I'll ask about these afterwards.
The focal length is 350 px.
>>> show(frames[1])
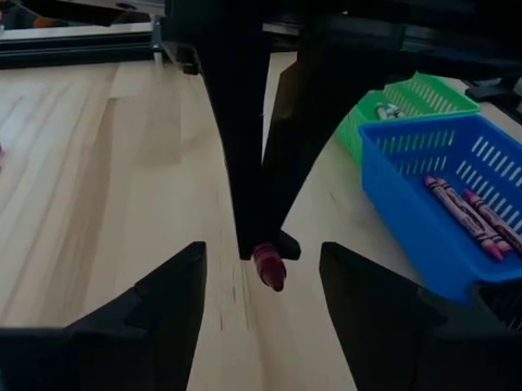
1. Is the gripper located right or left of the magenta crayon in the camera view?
Left
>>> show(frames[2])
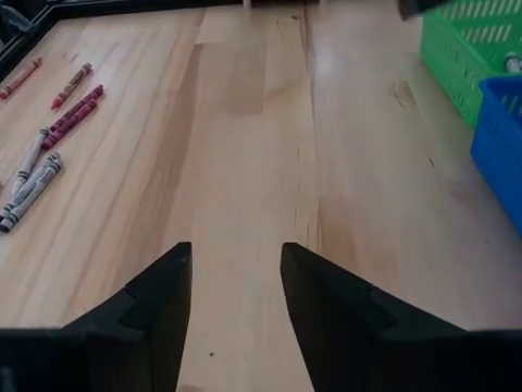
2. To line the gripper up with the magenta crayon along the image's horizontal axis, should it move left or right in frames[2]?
Left
